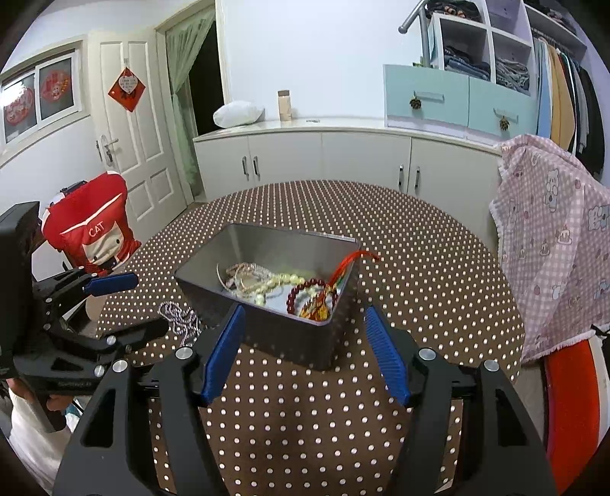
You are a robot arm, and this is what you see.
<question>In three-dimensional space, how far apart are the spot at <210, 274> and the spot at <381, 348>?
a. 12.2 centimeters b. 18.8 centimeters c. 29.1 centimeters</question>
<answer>b</answer>
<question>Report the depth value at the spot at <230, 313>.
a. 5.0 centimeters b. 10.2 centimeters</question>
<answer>b</answer>
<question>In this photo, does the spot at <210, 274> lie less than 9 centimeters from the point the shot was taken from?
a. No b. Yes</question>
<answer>a</answer>
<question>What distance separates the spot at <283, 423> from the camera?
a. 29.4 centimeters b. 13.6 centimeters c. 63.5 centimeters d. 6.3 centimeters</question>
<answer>b</answer>
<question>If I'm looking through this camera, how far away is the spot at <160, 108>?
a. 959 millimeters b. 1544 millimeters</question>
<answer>b</answer>
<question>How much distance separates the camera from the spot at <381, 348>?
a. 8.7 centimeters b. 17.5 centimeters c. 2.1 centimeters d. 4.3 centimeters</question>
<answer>a</answer>
